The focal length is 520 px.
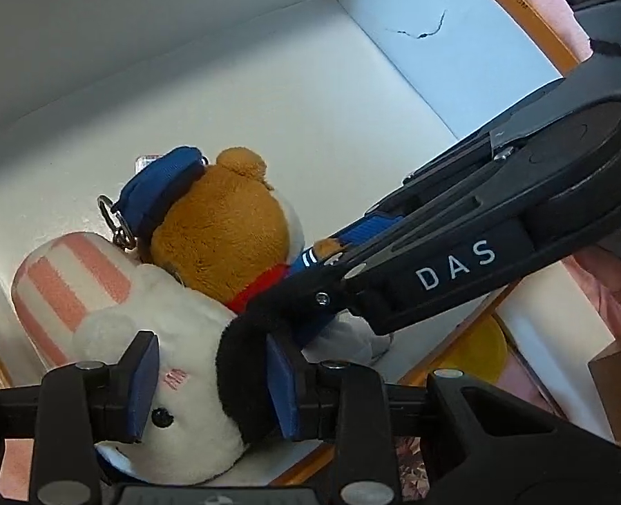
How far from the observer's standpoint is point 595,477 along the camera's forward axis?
64 mm

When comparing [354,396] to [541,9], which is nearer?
[354,396]

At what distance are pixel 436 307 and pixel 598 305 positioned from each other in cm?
26.3

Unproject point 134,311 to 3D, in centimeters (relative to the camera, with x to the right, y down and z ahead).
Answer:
(-6.0, 2.1, 16.9)

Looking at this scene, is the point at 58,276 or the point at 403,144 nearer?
the point at 58,276

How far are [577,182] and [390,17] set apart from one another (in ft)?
0.886

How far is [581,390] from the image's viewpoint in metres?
0.286

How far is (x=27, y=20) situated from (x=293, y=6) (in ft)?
0.661

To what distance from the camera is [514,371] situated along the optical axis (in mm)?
299

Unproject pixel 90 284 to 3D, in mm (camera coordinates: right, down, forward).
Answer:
(-81, 13, 179)

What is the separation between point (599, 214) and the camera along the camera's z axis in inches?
3.85

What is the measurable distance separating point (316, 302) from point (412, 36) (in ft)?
0.803

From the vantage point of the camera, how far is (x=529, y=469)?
0.066 m

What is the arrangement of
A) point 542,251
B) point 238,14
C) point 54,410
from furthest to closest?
point 238,14 → point 542,251 → point 54,410

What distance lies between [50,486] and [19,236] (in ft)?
0.683

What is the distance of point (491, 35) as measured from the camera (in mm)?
277

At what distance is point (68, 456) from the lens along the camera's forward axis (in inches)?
2.58

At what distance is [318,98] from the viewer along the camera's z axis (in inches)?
12.58

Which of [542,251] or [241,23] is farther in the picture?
[241,23]

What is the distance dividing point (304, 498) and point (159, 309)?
0.396 ft

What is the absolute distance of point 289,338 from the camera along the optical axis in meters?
0.141

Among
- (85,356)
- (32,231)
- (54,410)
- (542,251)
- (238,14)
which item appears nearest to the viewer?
(54,410)

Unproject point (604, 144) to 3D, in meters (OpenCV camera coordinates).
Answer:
(0.063, -0.021, 0.094)
